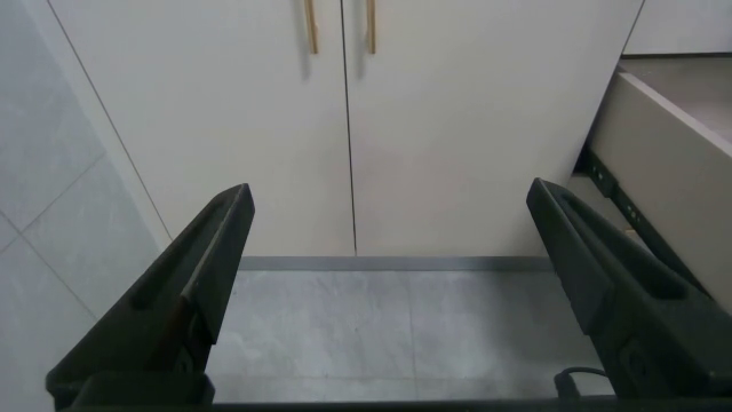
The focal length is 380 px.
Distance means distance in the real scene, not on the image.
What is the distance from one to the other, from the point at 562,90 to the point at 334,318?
2.030 ft

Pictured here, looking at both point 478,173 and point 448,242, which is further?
point 448,242

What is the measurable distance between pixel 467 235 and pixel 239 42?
0.545 metres

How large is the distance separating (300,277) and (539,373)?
0.556m

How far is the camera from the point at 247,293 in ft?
2.866

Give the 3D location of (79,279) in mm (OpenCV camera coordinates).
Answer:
(-458, 106, 598)

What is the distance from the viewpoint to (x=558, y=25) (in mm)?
503

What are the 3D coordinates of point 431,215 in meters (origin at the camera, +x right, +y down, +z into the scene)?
(0.136, 0.003, 0.739)

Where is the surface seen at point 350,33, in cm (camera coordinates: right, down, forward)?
(-1.7, -25.2, 51.6)

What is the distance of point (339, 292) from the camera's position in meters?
0.878

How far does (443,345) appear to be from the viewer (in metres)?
0.780

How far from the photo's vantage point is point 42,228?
0.534m

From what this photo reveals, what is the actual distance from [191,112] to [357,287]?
518 millimetres

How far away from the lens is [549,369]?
73.7 centimetres

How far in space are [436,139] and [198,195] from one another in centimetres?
45.3

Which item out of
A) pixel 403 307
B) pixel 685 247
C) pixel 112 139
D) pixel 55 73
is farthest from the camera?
pixel 403 307

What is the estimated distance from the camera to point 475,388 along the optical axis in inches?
28.13

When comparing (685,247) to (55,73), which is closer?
(685,247)

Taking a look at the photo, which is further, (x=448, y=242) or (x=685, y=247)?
(x=448, y=242)

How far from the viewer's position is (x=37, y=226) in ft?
1.728

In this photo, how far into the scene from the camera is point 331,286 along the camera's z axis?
89.1 centimetres

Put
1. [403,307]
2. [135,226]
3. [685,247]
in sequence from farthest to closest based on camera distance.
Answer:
1. [403,307]
2. [135,226]
3. [685,247]

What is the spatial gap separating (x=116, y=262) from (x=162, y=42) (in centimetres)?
39.6
